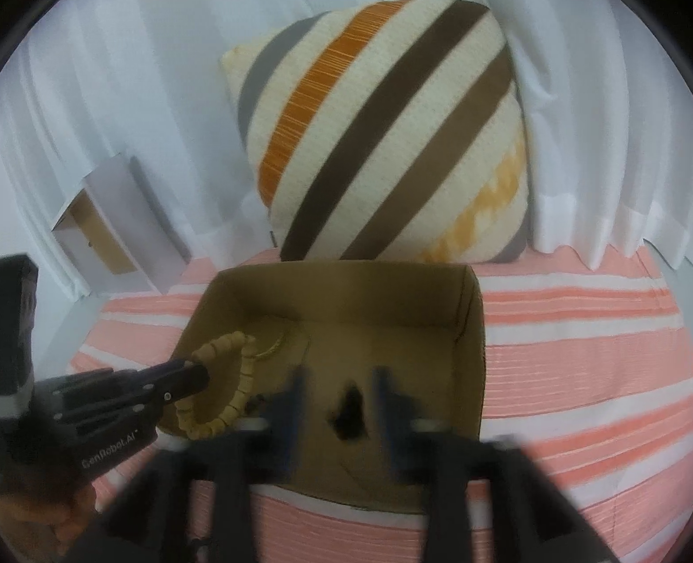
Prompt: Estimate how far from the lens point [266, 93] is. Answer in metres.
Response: 0.268

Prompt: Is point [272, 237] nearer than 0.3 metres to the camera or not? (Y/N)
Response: N

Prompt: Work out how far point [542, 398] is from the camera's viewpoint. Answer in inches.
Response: 7.8

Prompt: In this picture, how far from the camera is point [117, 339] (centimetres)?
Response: 42.1

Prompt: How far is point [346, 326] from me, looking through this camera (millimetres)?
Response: 316

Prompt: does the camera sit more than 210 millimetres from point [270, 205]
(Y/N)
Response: Y

